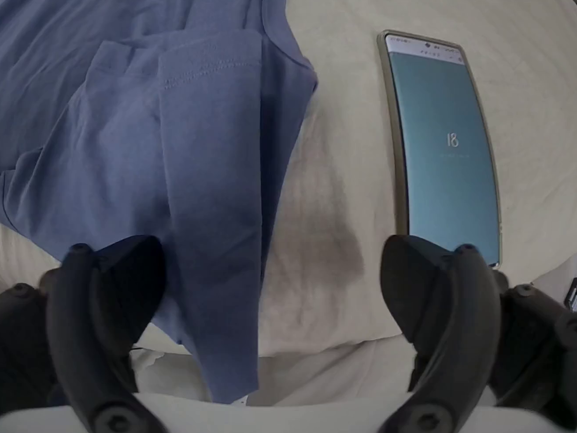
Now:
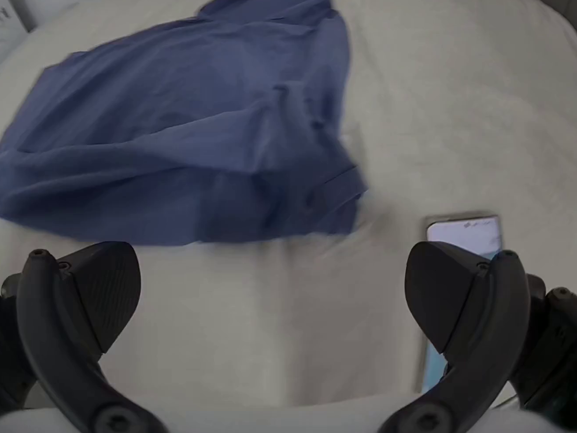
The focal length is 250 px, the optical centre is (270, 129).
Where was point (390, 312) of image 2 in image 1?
[349, 116]
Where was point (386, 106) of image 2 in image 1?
out of view
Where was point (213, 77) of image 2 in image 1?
out of view
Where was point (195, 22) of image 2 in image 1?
out of view
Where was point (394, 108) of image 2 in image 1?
out of view
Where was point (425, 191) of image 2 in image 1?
[378, 14]
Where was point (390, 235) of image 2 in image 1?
[342, 41]
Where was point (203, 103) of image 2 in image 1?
out of view
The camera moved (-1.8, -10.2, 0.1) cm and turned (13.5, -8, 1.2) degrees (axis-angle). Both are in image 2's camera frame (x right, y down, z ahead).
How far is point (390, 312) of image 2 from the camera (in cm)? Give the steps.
Same point in image 1: (349, 116)
Lens distortion: too large to triangulate
Depth ≈ 12.8 cm
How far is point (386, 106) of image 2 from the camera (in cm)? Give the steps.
Same point in image 1: out of view, so can't triangulate
Depth ≈ 23.1 cm
